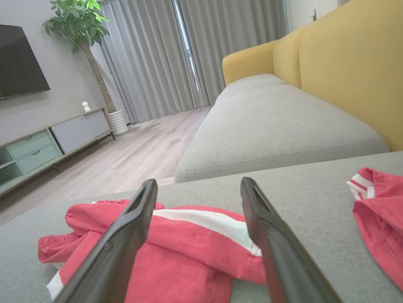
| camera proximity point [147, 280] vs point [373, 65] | Point [147, 280] |
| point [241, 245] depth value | 17.7 centimeters |
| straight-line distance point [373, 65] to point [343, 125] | 18.6 centimeters |
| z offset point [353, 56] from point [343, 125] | 12.4 centimeters |
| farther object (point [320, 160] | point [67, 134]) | Point [67, 134] |
